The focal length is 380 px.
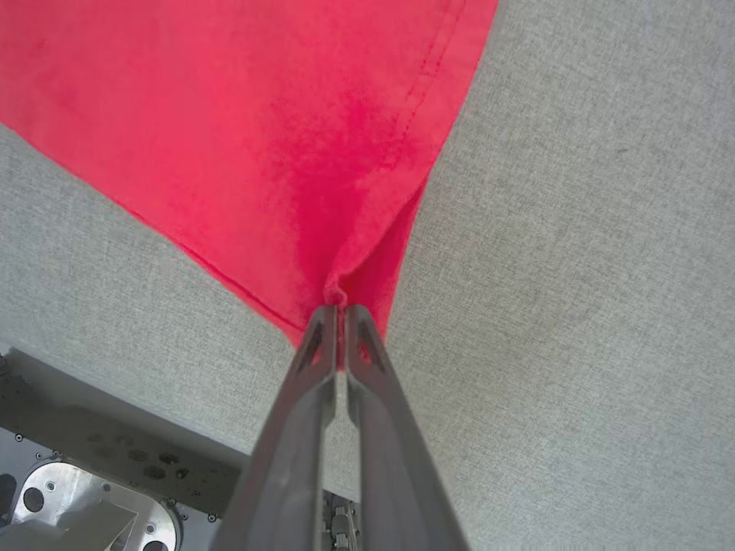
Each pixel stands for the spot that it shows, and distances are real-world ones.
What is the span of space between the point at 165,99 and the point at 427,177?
0.117 m

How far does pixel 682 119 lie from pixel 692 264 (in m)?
0.062

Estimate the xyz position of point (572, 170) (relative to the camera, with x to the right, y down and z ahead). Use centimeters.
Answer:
(8.5, -4.4, 16.0)

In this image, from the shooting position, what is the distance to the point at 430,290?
163 millimetres

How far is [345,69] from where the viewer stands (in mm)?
159

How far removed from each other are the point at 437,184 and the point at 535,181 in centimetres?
4.1

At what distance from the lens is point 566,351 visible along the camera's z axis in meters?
0.164

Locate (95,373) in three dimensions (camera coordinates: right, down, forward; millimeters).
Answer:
(-135, 48, 174)

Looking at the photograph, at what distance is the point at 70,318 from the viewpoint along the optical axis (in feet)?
0.566

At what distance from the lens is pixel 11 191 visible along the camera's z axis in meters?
0.169

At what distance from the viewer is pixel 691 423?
165mm

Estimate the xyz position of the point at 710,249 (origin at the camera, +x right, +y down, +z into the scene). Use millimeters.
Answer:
(149, -12, 162)

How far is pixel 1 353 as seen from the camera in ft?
0.569

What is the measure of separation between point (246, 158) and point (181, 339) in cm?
8.8

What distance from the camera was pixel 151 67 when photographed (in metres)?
0.159

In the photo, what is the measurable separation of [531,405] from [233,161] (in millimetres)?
171

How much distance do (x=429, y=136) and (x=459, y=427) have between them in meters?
0.129

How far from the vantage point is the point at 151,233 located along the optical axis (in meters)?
0.167
